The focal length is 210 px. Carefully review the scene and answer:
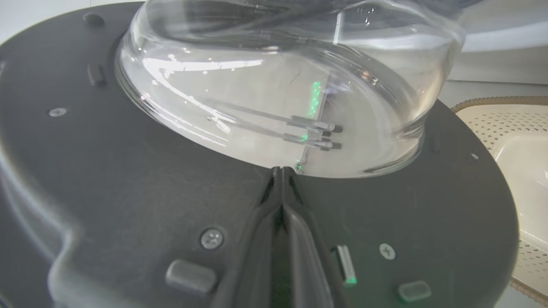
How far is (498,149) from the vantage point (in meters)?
0.36
